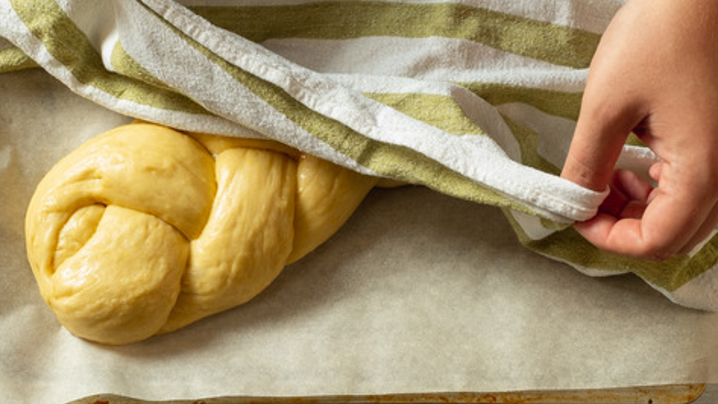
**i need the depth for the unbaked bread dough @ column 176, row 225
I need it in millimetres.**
About 620 mm

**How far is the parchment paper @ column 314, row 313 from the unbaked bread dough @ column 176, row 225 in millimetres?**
About 86 mm

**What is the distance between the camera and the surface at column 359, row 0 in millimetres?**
About 660 mm

